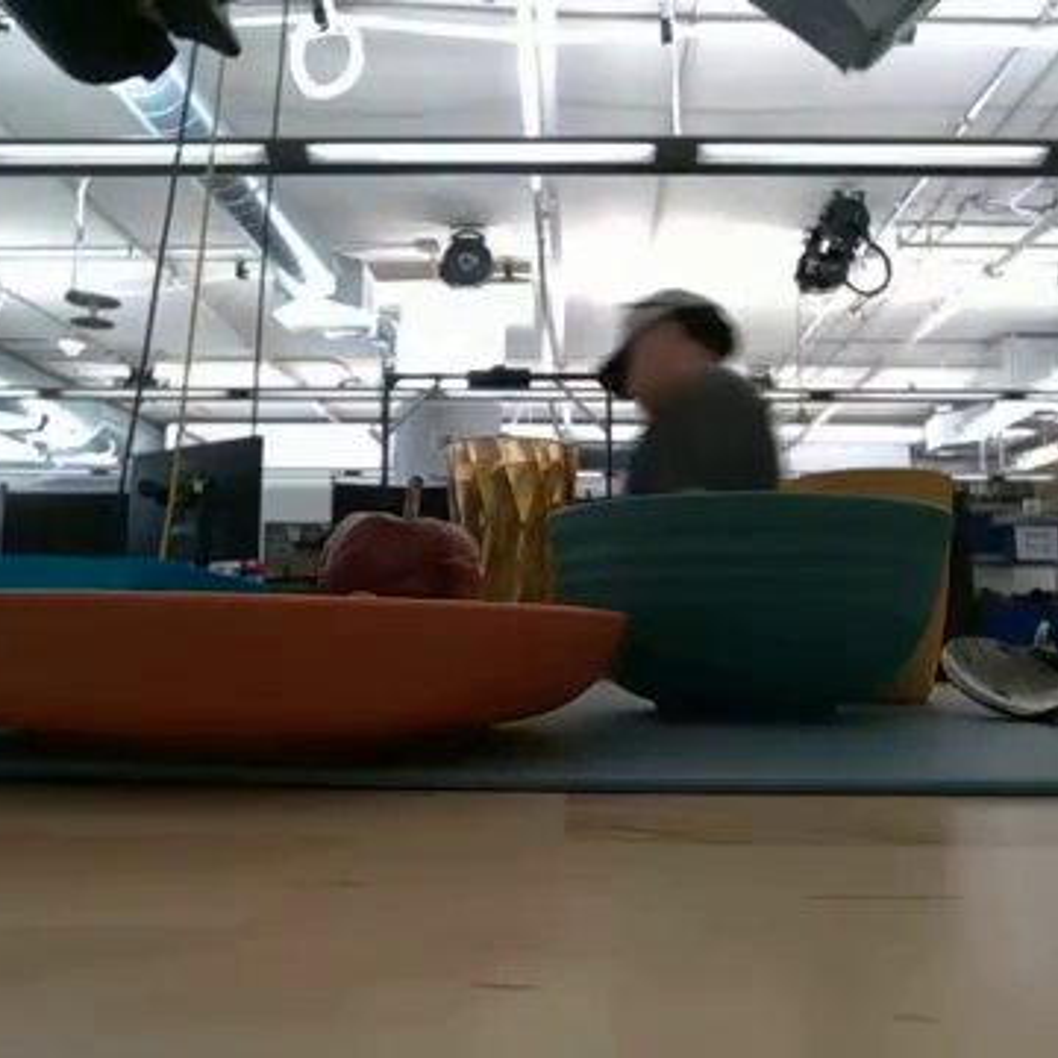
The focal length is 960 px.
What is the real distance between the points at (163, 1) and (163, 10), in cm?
0.5
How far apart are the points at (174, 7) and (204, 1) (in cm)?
1.5
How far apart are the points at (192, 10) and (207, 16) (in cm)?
0.6
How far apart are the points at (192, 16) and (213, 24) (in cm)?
0.8
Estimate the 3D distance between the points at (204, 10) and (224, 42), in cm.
2.1
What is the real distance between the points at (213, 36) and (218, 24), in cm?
0.7
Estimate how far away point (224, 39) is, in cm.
39.7
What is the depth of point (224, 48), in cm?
40.2
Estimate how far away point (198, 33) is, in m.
0.398
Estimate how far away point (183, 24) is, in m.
0.394
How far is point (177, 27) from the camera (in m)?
0.396
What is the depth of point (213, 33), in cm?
39.1
